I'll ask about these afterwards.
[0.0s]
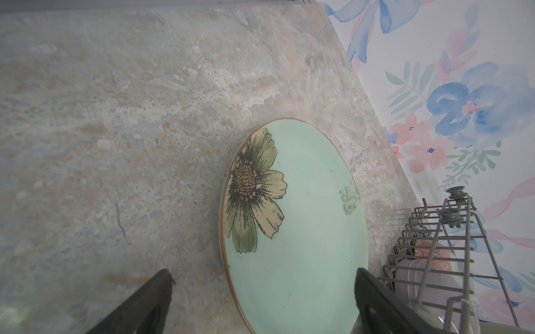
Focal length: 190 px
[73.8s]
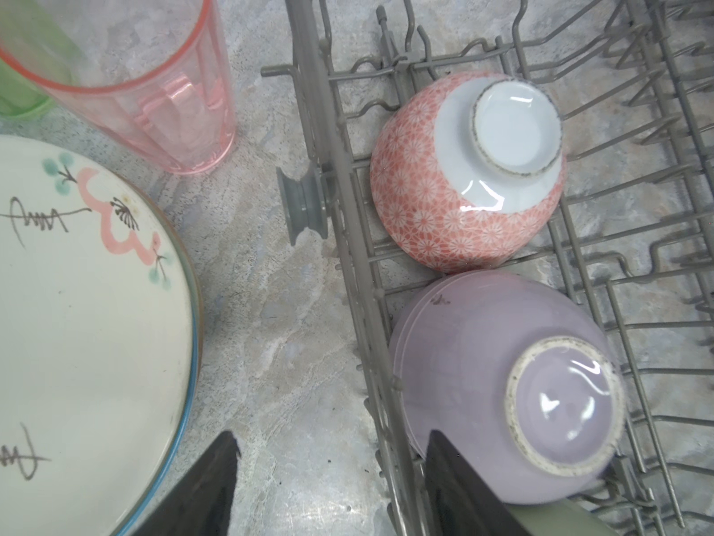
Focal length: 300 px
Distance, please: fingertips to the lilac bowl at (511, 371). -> 3.2 inches
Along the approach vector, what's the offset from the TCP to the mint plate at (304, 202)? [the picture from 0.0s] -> 4.2 inches
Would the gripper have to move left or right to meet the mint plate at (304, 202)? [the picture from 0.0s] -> right
